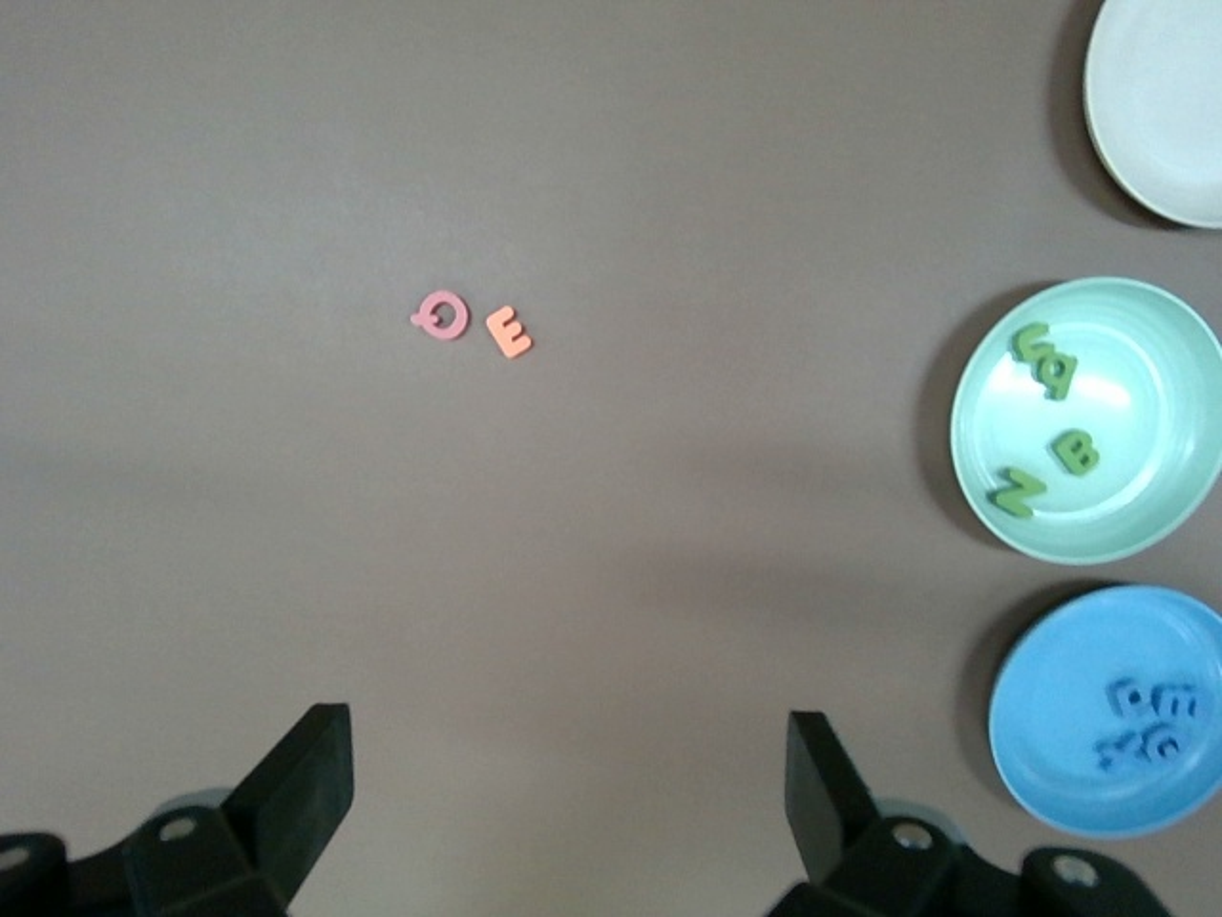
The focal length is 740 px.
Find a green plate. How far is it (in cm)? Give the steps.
Position in the image: (1089, 400)
Edges: (1086, 279), (1086, 562)
Span in the image = 562 - 279 = 283 px
Physical span ≈ 19.8 cm
Depth = focal length * physical span / span in the image = 740 * 19.8 / 283 = 51.8 cm
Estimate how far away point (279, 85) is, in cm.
49.1
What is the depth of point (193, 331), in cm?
51.4
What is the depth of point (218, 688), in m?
0.554
